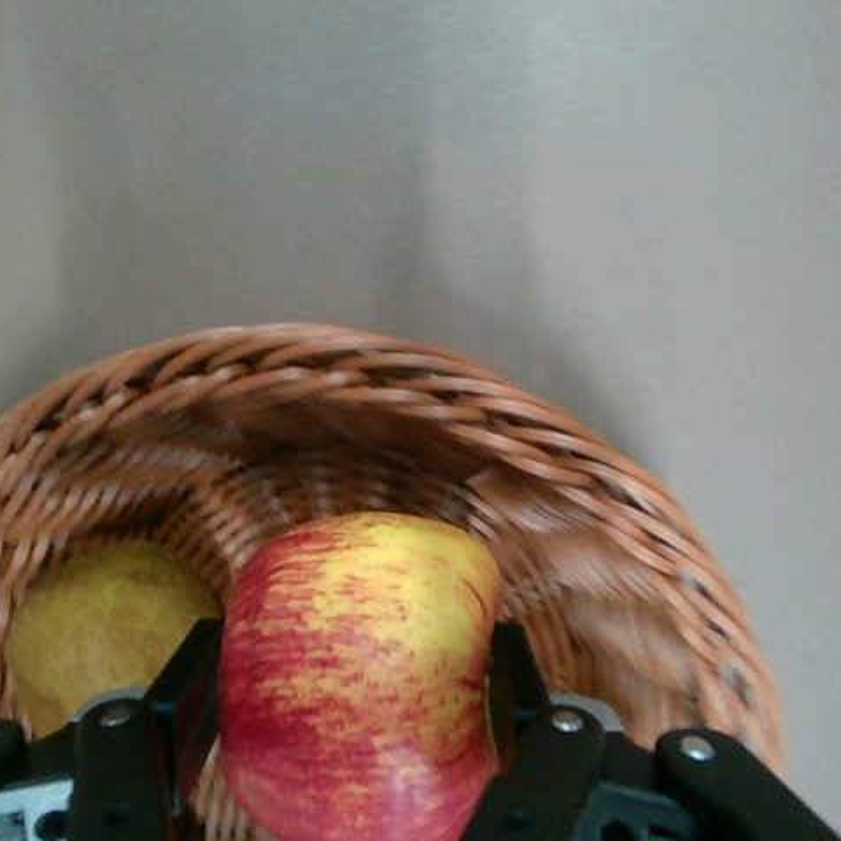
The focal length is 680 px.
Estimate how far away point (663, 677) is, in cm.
17.1
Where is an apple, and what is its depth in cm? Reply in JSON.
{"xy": [363, 614], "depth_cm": 13.2}
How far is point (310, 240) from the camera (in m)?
0.210
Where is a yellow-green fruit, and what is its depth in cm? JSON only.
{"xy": [106, 617], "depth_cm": 16.8}
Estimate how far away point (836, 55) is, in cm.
19.2
